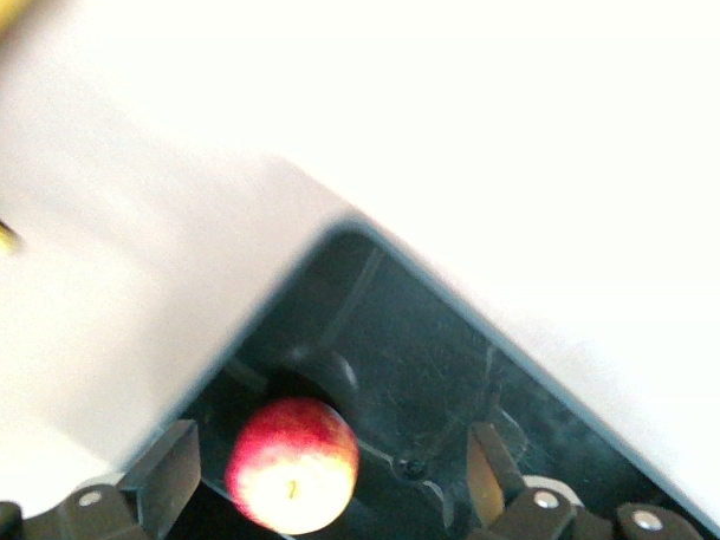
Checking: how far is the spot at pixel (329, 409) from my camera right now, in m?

Roughly 0.287 meters from the viewpoint.

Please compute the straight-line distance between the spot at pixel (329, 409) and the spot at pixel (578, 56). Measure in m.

They're about 0.248 meters apart.

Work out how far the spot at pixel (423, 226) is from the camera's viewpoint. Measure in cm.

Estimated at 27.2 centimeters.

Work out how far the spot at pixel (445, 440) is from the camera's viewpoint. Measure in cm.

About 30.9 centimeters from the camera.

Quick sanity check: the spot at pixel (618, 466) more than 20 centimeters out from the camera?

yes

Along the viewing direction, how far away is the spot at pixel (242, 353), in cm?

Maybe 29.7 centimeters.

